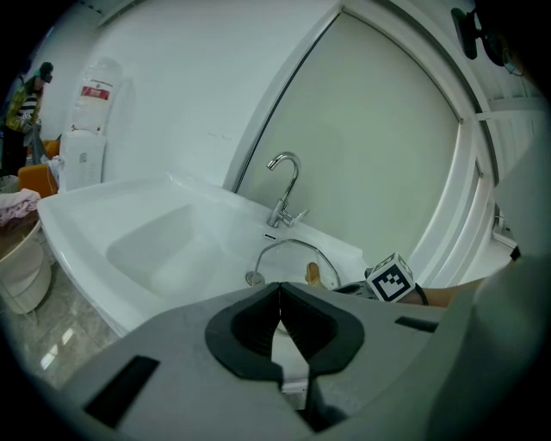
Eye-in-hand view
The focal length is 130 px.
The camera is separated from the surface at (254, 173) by six hundred thirty millimetres.
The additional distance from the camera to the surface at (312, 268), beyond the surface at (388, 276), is one hundred sixty-nine millimetres.
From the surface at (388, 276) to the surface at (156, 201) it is five hundred fifty-five millimetres.
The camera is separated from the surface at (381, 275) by one hundred seventy-six millimetres.
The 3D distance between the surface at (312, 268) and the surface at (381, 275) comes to one hundred eighty-five millimetres.
